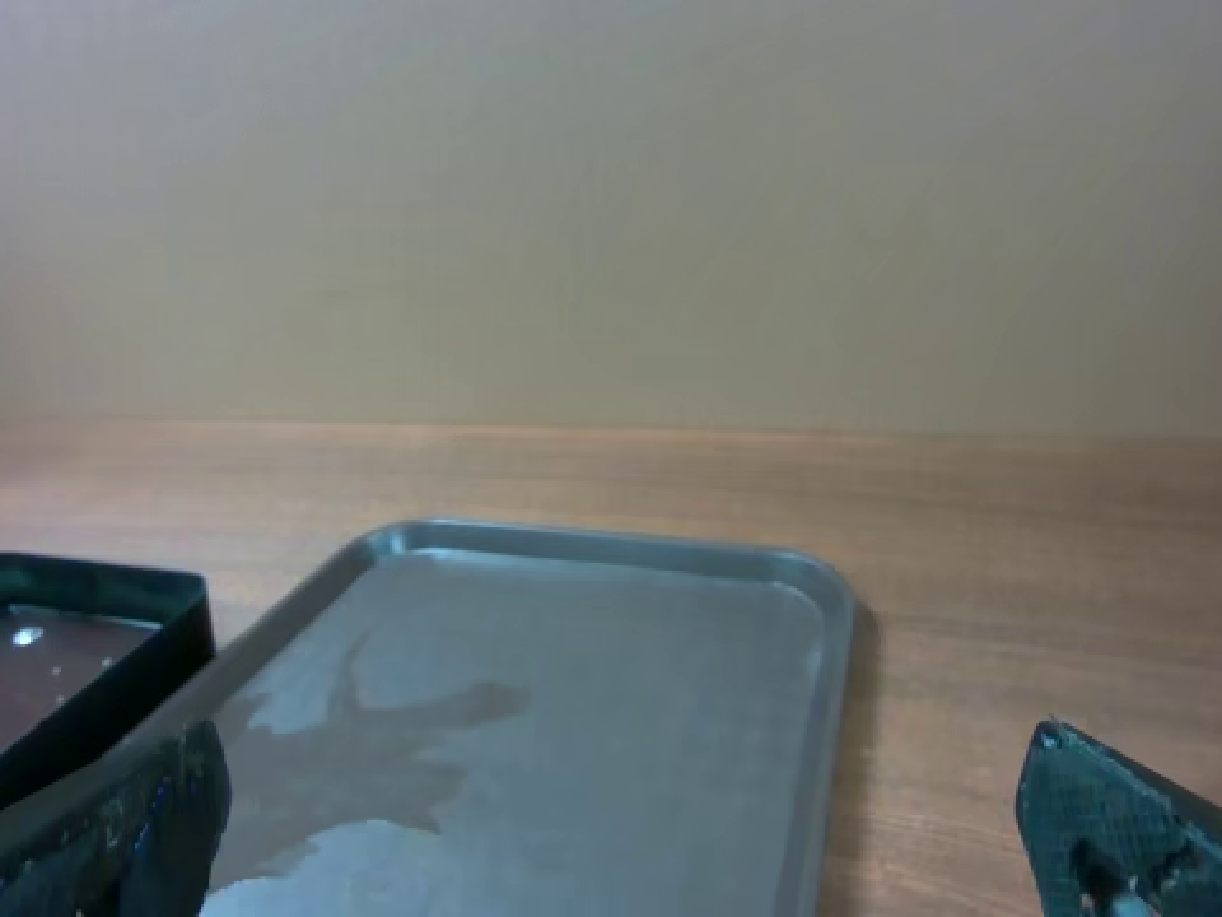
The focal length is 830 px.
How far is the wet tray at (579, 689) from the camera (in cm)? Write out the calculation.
Physical size ≈ 31.1 cm
Opposite edges: (148, 718), (841, 718)
Apparent size = 841 - 148 = 693 px
Distance = focal length * physical size / apparent size = 830 * 31.1 / 693 = 37.2 cm
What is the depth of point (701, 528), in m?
0.509
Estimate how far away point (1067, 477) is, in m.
0.519
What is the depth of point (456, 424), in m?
0.705
